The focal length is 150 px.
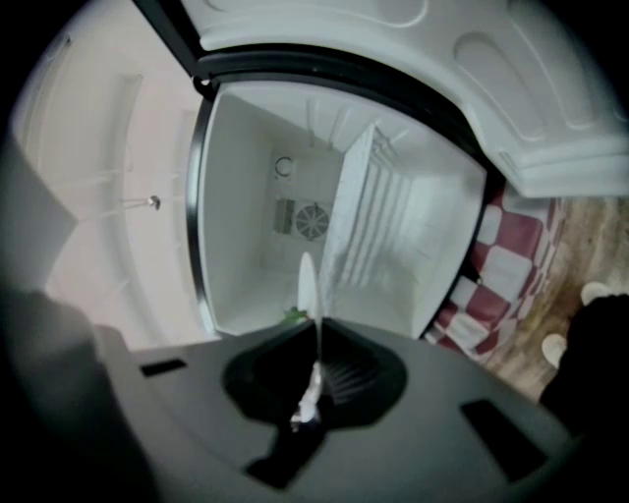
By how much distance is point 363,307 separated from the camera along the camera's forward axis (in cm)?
35.6

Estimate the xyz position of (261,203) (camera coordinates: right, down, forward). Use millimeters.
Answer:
(-135, -109, 337)

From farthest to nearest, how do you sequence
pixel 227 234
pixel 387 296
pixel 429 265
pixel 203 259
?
pixel 387 296, pixel 429 265, pixel 227 234, pixel 203 259

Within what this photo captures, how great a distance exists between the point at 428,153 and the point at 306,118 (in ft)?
0.644

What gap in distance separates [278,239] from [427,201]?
37.6cm

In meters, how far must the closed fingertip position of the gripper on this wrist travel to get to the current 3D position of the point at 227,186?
0.208

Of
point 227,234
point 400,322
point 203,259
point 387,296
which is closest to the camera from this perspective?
point 203,259

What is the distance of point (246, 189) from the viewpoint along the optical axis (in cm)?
24.8

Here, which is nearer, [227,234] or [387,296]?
[227,234]

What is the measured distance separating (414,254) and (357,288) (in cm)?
19.1

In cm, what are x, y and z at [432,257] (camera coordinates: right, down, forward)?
(23.6, 1.9, 25.8)

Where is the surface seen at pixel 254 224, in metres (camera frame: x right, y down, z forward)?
(-0.146, -0.056, 0.322)

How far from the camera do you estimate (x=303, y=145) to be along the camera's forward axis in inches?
11.14

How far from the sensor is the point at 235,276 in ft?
0.885

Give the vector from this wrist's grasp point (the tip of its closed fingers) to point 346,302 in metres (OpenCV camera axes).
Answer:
(0.081, 0.085, 0.260)

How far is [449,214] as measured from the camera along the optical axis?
224 mm

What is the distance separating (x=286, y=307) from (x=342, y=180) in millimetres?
298

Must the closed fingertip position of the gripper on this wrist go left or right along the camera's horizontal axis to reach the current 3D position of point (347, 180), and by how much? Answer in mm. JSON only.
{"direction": "right", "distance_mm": 60}

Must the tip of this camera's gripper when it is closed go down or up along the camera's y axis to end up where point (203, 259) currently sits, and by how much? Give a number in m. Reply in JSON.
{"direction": "up", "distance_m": 0.038}

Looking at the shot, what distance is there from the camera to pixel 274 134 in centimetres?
23.6

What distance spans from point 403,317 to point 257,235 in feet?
1.342

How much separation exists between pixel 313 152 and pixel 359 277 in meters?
0.363

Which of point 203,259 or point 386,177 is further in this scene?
point 386,177

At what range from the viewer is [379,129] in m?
0.160

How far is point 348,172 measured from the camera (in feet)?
0.826

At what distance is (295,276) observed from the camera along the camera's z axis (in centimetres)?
41.8
